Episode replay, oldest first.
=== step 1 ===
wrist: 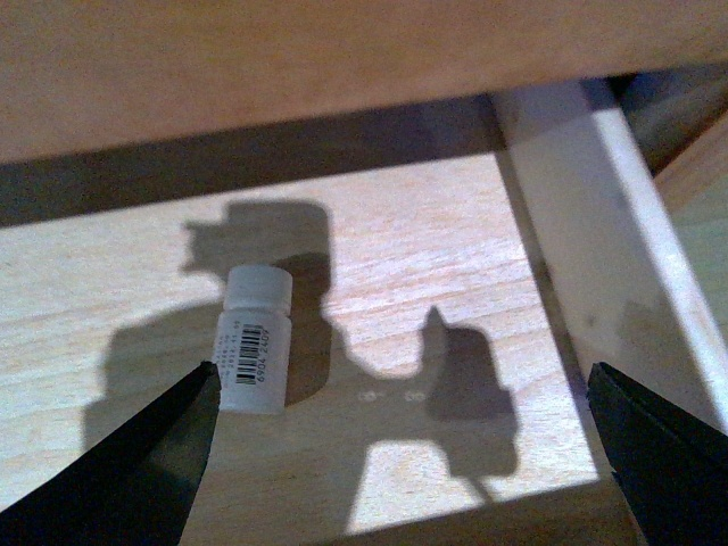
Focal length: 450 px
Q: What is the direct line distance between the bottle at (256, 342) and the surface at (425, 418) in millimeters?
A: about 77 mm
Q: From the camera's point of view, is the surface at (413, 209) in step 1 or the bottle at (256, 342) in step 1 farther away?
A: the surface at (413, 209) in step 1
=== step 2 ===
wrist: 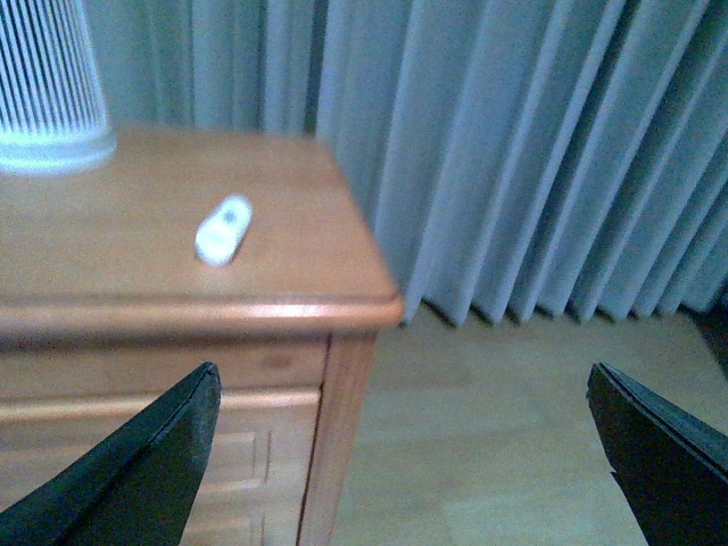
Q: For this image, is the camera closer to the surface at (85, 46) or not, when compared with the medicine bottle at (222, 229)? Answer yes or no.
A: no
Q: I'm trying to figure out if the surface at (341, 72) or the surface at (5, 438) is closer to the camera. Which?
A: the surface at (5, 438)
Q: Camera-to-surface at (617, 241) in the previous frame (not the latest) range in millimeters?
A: about 156 mm
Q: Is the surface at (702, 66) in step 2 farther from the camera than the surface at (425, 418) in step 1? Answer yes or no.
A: yes
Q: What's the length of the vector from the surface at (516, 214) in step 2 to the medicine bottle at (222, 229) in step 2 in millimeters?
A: about 825 mm
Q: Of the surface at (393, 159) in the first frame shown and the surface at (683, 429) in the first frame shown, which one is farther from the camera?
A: the surface at (393, 159) in the first frame shown
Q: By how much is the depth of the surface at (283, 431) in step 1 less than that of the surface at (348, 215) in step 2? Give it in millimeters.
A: 268 mm
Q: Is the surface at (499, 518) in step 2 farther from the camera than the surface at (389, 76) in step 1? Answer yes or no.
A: yes
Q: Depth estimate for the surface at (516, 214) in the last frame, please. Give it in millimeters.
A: about 1017 mm
